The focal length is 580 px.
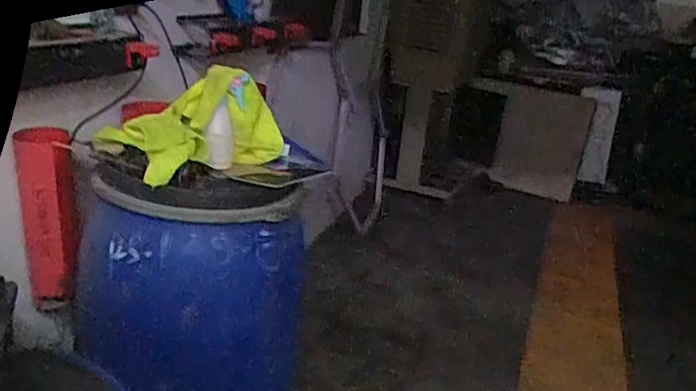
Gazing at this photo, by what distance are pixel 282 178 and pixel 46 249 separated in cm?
54.2

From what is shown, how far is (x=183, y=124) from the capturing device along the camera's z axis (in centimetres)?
113.6

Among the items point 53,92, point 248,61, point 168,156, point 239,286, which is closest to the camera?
point 168,156

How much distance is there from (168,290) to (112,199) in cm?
20.1

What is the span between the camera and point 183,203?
1.064m

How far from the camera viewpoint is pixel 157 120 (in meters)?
1.058

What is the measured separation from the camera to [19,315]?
1.298 meters

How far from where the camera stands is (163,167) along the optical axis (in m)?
1.046

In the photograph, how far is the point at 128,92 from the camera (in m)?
1.374

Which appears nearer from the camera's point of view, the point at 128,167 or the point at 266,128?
the point at 128,167

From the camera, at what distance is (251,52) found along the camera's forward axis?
197.8 centimetres

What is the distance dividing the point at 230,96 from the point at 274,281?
1.295 feet

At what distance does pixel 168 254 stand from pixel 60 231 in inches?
12.31

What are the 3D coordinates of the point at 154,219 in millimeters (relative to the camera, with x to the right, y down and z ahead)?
(-353, 43, 1051)

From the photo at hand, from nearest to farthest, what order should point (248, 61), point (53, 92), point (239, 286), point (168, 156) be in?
1. point (168, 156)
2. point (239, 286)
3. point (53, 92)
4. point (248, 61)

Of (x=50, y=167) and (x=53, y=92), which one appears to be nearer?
(x=50, y=167)

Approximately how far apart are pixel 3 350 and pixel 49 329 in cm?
59.8

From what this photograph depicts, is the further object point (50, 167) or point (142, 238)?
point (50, 167)

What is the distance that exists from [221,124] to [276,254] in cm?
28.8

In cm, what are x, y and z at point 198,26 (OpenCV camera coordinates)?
(-43.6, -49.2, 167.9)

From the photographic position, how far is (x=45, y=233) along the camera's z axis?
4.021 feet

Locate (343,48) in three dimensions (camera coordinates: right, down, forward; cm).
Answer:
(-2.0, -66.5, 259.9)

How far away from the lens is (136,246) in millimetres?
1062
